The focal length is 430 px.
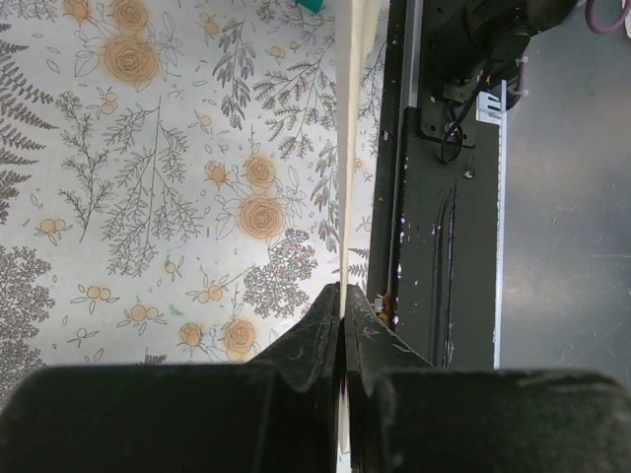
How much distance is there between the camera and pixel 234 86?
1.298ft

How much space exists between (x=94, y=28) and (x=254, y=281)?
0.823ft

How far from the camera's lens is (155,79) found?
0.38 metres

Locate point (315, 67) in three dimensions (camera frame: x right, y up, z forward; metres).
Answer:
(0.000, 0.168, 0.423)

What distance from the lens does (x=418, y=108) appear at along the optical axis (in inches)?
17.60

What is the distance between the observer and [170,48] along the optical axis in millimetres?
383

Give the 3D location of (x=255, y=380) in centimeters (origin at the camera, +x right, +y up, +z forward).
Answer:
(-0.5, -1.2, 3.5)

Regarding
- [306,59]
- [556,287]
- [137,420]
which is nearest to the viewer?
[137,420]

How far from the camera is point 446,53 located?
0.43 m

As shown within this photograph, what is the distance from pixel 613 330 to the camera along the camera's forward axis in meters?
0.49

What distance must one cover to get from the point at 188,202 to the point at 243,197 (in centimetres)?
4.6

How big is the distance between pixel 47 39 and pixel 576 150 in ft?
1.86

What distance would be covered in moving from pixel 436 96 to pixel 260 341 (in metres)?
0.31

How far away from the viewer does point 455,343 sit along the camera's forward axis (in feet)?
1.40

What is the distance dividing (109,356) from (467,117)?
0.42 m

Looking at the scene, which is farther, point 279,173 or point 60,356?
point 279,173

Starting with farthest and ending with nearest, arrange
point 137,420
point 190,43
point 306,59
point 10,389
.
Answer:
point 306,59 → point 190,43 → point 10,389 → point 137,420

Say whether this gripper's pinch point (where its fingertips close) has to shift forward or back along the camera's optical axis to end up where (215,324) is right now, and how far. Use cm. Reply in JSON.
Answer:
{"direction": "forward", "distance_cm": 21.7}

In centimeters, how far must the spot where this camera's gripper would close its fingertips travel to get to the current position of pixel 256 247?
24.3

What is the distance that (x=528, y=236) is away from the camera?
47.2 centimetres

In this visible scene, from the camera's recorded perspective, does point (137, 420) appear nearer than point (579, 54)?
Yes

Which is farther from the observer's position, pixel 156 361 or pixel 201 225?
pixel 201 225

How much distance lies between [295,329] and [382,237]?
13.22 inches

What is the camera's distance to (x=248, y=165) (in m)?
0.39

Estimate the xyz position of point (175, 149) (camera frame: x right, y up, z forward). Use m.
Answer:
(-0.120, 0.075, 0.374)

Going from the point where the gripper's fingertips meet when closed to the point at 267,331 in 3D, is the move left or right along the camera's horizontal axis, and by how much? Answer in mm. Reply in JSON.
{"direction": "left", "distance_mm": 51}

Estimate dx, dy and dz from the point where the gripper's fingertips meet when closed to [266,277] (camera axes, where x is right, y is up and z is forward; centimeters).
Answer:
(-5.2, -1.6, 23.4)
